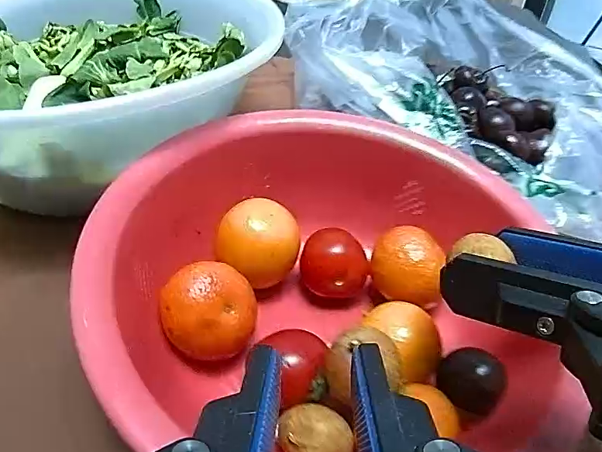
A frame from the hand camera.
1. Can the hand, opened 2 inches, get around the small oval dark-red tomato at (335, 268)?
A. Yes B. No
A
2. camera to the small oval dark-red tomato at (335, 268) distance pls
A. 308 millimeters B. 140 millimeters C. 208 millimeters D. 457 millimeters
C
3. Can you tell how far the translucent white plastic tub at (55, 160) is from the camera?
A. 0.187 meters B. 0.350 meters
A
